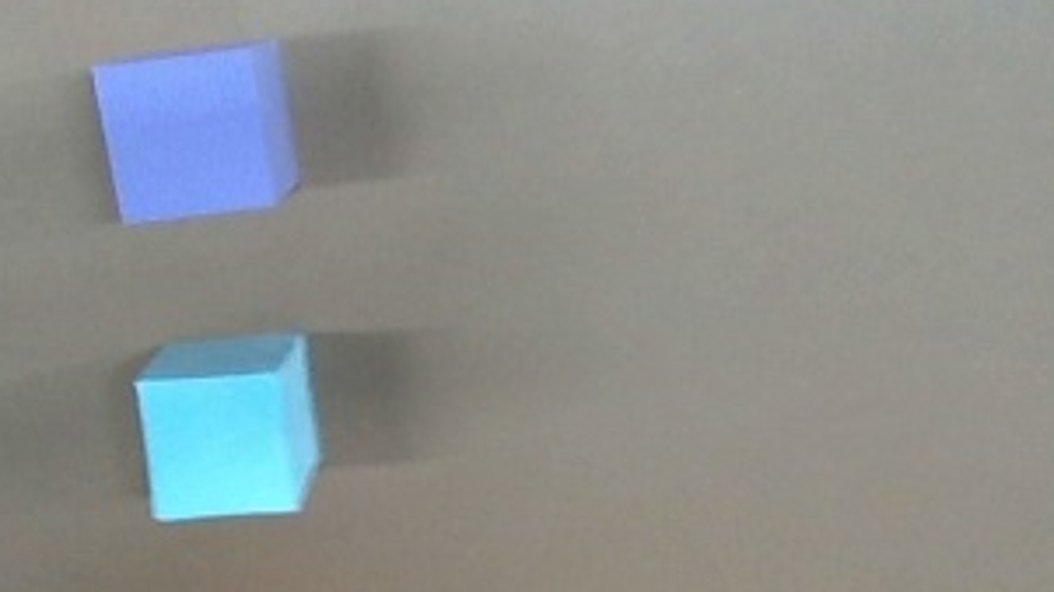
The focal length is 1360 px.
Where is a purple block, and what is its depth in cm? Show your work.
Location: (201, 134)
Opposite edges: (105, 147), (292, 120)
Apparent size = √((292 - 105)² + (147 - 120)²) = 189 px
Actual size ≈ 7.4 cm
Depth = focal length × actual size / apparent size = 1360 × 7.4 / 189 = 53.2 cm
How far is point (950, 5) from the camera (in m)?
0.550
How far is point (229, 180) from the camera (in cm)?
51.8
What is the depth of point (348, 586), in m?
0.632
